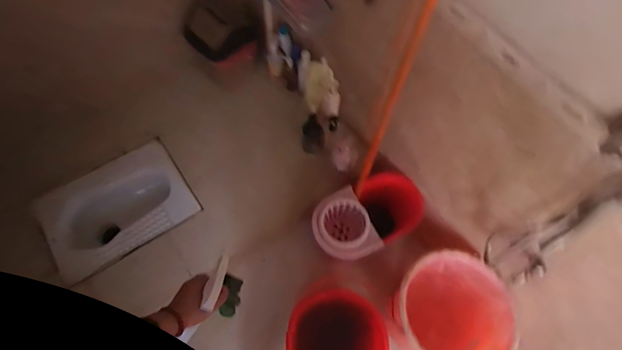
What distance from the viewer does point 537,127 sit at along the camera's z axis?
78.1 centimetres

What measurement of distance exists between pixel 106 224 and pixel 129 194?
5.74 inches

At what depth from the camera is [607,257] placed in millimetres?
820

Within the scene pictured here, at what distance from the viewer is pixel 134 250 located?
4.134 ft

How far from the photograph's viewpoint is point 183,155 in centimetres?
141.0

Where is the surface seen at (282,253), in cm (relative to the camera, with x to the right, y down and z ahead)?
(-12.0, 32.7, 146.4)

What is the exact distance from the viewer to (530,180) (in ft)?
2.813

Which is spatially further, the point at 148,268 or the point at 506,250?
the point at 148,268

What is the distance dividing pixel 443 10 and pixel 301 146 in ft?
2.553

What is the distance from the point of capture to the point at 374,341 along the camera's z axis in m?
1.093

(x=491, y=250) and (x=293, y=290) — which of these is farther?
(x=293, y=290)

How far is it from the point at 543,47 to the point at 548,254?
56.0 centimetres

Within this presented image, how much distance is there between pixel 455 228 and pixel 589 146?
0.568m

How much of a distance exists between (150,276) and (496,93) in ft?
4.122

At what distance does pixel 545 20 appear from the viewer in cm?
61.9

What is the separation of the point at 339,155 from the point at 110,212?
920mm

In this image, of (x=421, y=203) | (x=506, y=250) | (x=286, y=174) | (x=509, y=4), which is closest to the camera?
(x=509, y=4)

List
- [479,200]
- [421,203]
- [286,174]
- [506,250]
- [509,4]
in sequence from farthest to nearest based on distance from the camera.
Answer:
[286,174]
[421,203]
[479,200]
[506,250]
[509,4]

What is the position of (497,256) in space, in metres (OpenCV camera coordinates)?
(0.493, 0.215, 0.934)

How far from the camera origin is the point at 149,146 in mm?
1375

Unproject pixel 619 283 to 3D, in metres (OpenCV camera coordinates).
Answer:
(0.735, 0.259, 0.843)

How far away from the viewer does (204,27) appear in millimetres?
1242

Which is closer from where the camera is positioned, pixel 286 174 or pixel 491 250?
pixel 491 250
